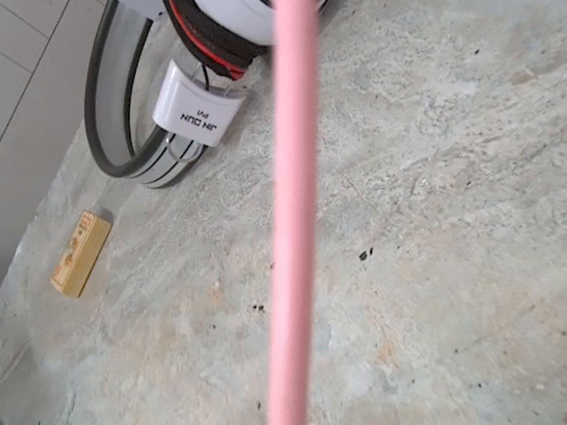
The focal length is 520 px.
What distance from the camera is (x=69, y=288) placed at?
0.39 m

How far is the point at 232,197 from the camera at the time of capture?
307 mm

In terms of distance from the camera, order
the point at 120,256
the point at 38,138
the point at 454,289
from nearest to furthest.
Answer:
the point at 454,289, the point at 120,256, the point at 38,138

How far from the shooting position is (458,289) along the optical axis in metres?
0.19

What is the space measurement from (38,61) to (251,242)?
0.40 meters

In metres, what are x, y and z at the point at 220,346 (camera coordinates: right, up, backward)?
(-0.033, -0.066, -0.264)

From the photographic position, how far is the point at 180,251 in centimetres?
32.2

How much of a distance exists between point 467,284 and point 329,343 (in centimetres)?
6.3

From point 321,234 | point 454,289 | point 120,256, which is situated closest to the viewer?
point 454,289

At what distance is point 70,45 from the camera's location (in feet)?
1.87

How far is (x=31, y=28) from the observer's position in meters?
0.55

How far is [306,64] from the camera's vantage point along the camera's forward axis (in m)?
0.07

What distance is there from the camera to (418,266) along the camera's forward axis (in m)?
0.20

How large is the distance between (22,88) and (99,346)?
322 millimetres

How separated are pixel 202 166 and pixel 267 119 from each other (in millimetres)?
58

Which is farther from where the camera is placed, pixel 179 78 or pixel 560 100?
pixel 179 78

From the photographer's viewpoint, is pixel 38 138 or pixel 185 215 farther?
pixel 38 138

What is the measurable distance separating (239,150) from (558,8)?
179 mm

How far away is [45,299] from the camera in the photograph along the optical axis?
1.407ft

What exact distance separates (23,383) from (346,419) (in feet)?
1.02

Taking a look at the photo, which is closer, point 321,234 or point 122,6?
point 321,234

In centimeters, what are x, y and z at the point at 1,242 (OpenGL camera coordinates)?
(-30.8, -3.4, -57.0)

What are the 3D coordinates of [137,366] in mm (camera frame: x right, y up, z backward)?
(-88, -88, -306)
